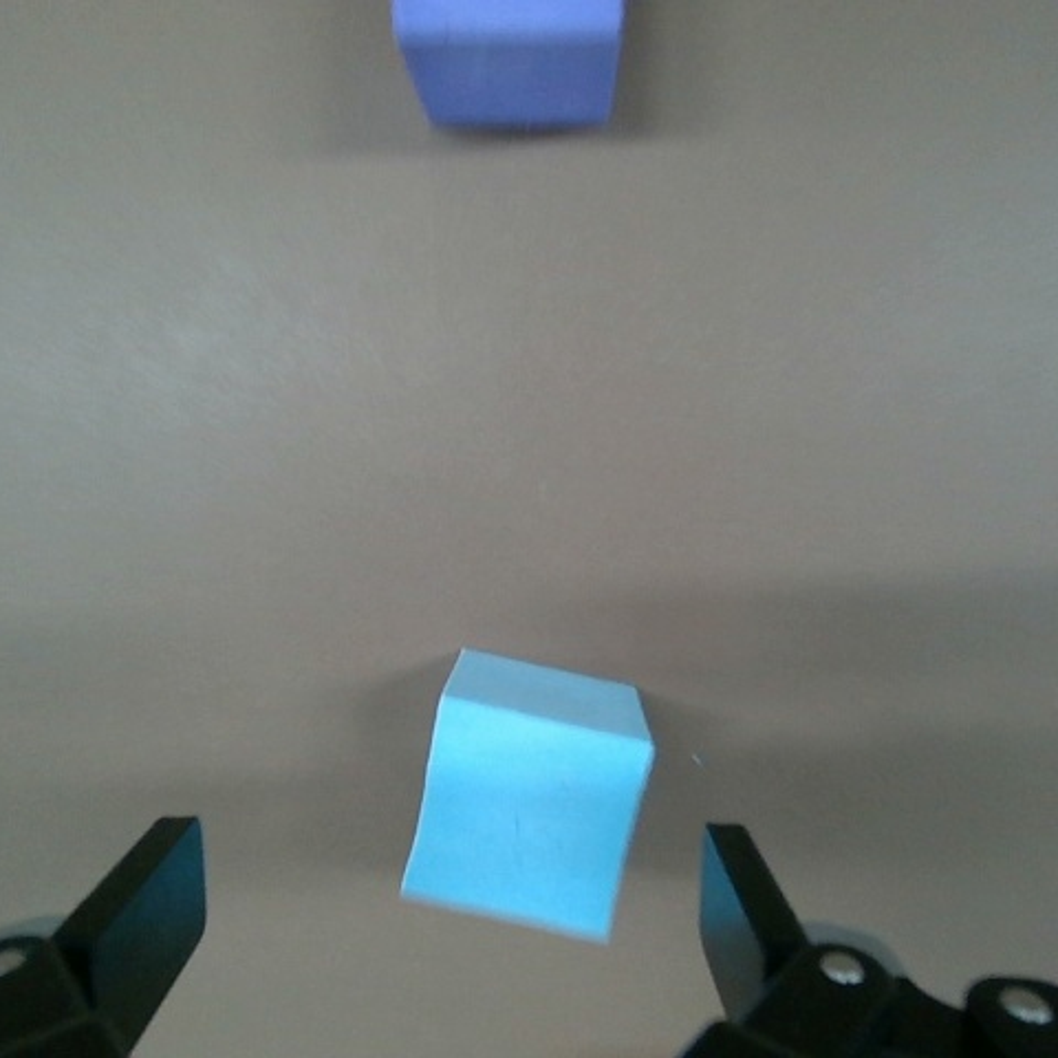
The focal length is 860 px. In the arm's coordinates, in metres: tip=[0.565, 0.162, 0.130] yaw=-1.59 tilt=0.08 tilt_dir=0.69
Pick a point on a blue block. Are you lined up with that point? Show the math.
Blue block: pixel (543, 750)
Where the gripper would land: (489, 734)
Gap right in the picture ≈ 0.015 m
Gap up in the picture ≈ -0.005 m
Picture right, in the arm's axes = (cos(yaw), sin(yaw)) = (cos(-1.59), sin(-1.59)) = (-0.019, -1.000)
Picture up, in the arm's axes = (-sin(yaw), cos(yaw)) = (1.000, -0.019)
Move = gap right × picture right + gap up × picture up = 0.015 × (-0.019, -1.000) + (-0.005) × (1.000, -0.019) = (-0.005, -0.015) m
New position = tip + move = (0.565, 0.162) + (-0.005, -0.015) = (0.560, 0.147) m
Distance to move = √((-0.005)² + (-0.015)²) = 0.016 m
Lined up (within 0.02 m)? 0.016 < 0.02, so yes
